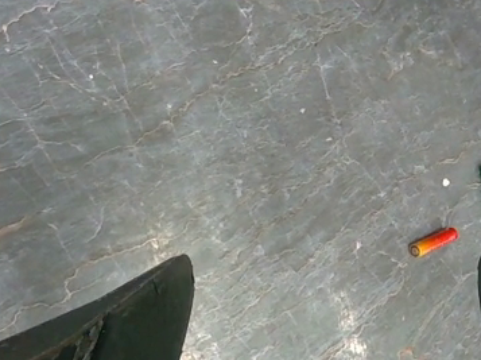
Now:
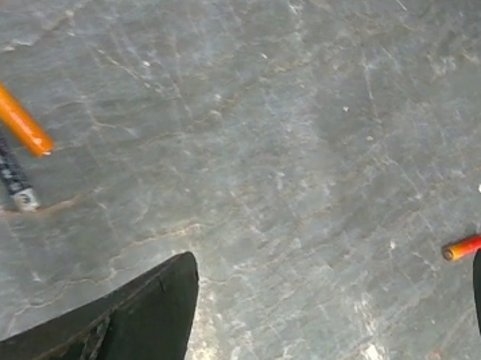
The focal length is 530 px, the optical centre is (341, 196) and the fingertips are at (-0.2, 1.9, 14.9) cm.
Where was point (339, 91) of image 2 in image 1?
[294, 93]
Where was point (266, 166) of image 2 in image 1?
[223, 174]
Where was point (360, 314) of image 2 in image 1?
[328, 317]
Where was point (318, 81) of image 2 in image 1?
[272, 84]
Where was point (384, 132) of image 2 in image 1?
[343, 132]
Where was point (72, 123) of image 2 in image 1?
[14, 143]
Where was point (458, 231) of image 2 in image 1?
[424, 226]
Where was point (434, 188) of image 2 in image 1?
[397, 185]
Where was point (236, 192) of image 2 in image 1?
[193, 202]
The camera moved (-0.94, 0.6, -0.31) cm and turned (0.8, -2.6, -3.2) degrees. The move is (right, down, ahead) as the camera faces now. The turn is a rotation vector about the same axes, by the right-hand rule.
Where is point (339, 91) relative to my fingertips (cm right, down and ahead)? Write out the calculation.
In image 1: (294, 93)
Lens distortion: small
Without the rotation = (294, 93) rotated by (-0.8, 2.6, 3.2) degrees = (324, 99)
Parallax in x = 324 - 339 = -15 px
Pixels from centre = 324 - 341 = -17 px
Depth = (focal length × move right - pixels from centre × move ahead) / parallax = (530 × (-0.94) - (-17) × (-0.31)) / (-15) = (-498.2 - 5.27) / (-15) = -503.47 / (-15) = 33.6 cm
Right of the camera = (x - centre x) × depth / focal length = (339 - 341) × 33.6 / 530 = -0.1 cm
Down from the camera = (y - centre y) × depth / focal length = (91 - 196) × 33.6 / 530 = -6.7 cm
Offset = (right, down, depth) - fingertips = (-0.1, -6.7, 33.6) - (-0.2, 1.9, 14.9) = (0.1, -8.6, 18.7) cm
Between the fingers? no
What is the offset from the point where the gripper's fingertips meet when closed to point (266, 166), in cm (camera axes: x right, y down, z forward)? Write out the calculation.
In image 1: (223, 174)
Lens distortion: small
Without the rotation = (223, 174) rotated by (-0.8, 2.6, 3.2) degrees = (249, 176)
Parallax in x = 249 - 266 = -17 px
Pixels from centre = 249 - 341 = -92 px
Depth = (focal length × move right - pixels from centre × move ahead) / parallax = (530 × (-0.94) - (-92) × (-0.31)) / (-17) = (-498.2 - 28.52) / (-17) = -526.72 / (-17) = 31.0 cm
Right of the camera = (x - centre x) × depth / focal length = (266 - 341) × 31.0 / 530 = -4.4 cm
Down from the camera = (y - centre y) × depth / focal length = (166 - 196) × 31.0 / 530 = -1.8 cm
Offset = (right, down, depth) - fingertips = (-4.4, -1.8, 31.0) - (-0.2, 1.9, 14.9) = (-4.2, -3.7, 16.1) cm
Between the fingers? no
